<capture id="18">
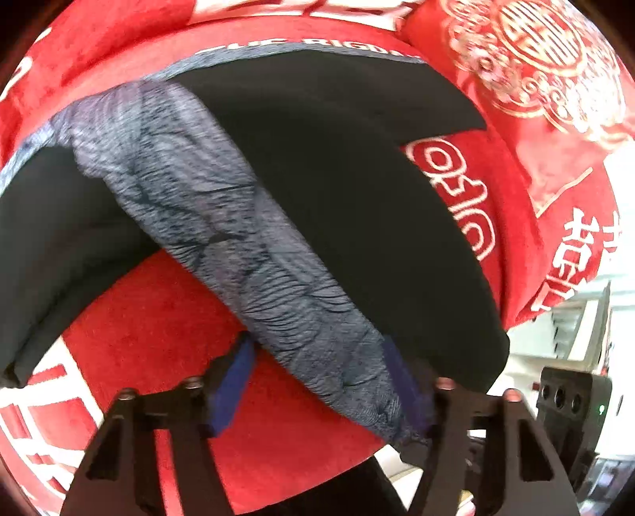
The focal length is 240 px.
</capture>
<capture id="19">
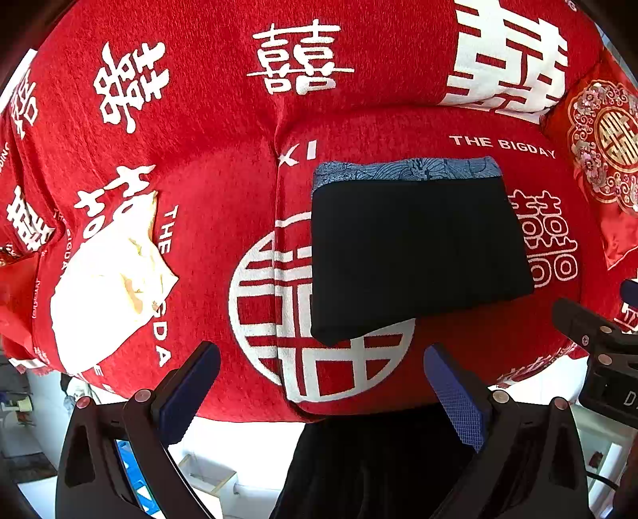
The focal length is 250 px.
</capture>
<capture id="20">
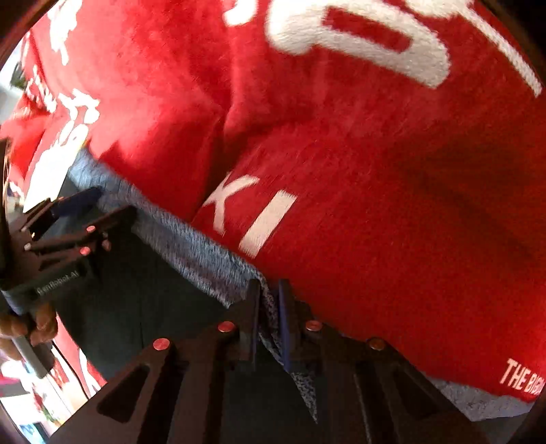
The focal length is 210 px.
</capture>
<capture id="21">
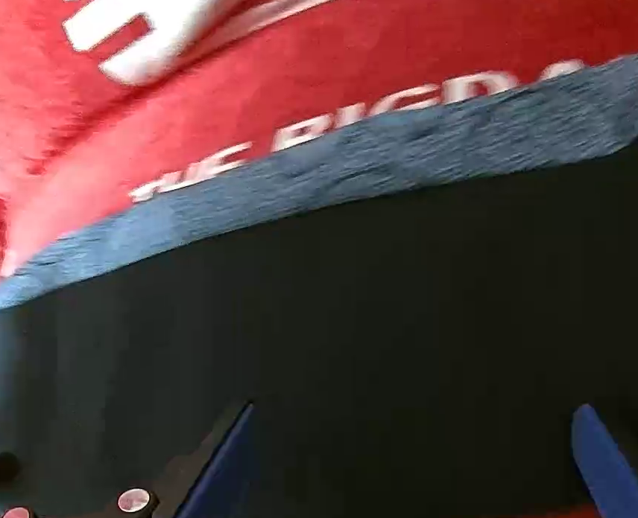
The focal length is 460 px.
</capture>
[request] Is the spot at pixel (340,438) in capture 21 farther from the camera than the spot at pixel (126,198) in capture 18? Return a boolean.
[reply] True
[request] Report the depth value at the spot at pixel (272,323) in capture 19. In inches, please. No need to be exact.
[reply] 13in.
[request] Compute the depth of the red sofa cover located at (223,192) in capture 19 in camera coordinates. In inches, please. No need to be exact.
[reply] 16in.
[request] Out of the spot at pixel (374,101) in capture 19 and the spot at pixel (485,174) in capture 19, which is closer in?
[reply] The spot at pixel (485,174) in capture 19.
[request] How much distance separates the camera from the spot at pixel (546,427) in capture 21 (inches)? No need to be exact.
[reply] 5in.
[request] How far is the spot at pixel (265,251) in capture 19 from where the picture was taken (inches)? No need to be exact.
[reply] 15in.
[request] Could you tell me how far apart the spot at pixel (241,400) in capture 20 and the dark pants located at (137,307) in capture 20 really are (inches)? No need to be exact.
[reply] 4in.
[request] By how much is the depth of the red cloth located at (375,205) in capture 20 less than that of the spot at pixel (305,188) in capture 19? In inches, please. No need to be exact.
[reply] 11in.
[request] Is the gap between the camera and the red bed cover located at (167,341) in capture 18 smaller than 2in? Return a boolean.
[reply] False
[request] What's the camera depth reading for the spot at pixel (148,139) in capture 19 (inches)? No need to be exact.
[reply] 14in.
